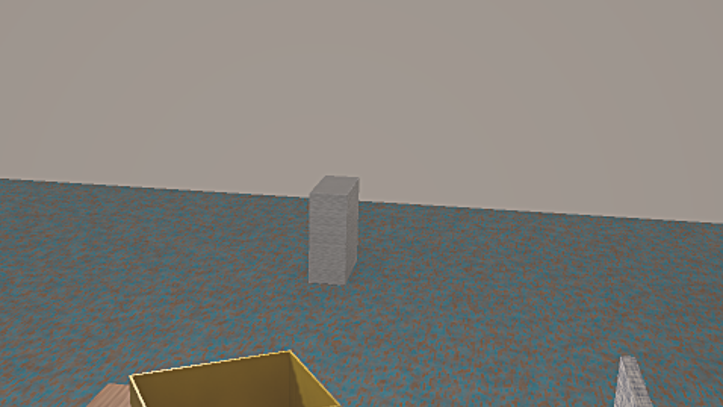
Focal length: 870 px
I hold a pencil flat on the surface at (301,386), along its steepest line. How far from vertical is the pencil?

0°

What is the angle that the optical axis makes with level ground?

15°

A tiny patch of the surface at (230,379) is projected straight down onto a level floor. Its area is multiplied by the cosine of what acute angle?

90°

